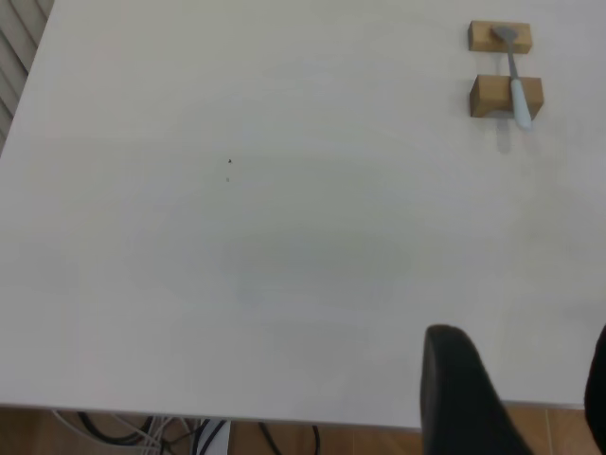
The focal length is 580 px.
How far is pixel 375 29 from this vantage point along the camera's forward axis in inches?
24.54

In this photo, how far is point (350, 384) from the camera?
0.461 m

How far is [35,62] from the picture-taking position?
1.988 ft

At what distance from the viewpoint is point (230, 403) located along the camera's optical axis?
1.495 feet

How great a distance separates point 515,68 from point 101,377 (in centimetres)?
47.4

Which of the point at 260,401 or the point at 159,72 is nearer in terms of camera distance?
the point at 260,401

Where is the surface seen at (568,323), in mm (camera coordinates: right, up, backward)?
(213, -74, -482)

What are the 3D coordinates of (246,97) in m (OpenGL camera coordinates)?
(-0.063, 0.138, -0.585)

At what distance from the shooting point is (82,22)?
629mm

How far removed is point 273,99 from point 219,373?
276mm

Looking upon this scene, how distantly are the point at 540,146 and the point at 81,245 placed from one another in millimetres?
433

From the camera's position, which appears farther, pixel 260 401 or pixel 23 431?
pixel 23 431

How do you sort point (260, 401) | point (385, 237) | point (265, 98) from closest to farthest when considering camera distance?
1. point (260, 401)
2. point (385, 237)
3. point (265, 98)

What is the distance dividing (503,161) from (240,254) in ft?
0.860

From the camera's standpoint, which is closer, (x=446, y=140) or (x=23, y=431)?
(x=446, y=140)

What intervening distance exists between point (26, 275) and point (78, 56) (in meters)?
0.244

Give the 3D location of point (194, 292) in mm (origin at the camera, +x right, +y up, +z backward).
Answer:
(-98, -50, -495)

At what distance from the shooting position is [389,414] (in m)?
0.451

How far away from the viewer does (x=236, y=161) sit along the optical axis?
21.74 inches

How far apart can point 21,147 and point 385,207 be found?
351 mm

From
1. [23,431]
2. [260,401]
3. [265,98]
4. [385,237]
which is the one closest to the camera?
[260,401]

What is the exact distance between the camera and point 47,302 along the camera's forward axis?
49.2 centimetres

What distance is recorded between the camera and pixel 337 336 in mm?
478
